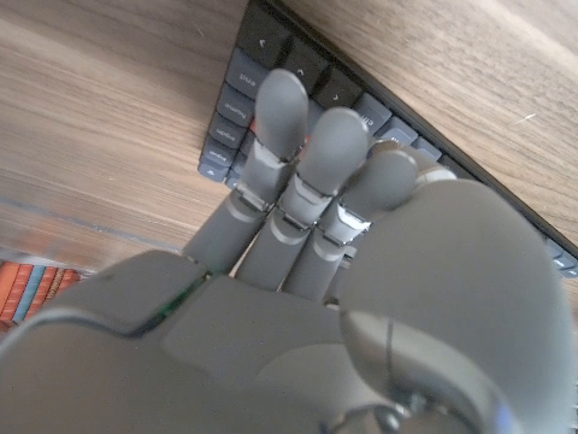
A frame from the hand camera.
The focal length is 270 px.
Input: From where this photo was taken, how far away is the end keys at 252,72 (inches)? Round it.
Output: 5 in from the camera.
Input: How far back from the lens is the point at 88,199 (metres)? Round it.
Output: It's about 0.33 m away.
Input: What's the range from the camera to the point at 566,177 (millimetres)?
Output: It's roughly 147 mm from the lens.
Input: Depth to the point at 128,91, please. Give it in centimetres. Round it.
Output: Estimated at 18 cm.
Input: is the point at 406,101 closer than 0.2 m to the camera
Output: yes
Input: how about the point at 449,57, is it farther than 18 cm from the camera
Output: no
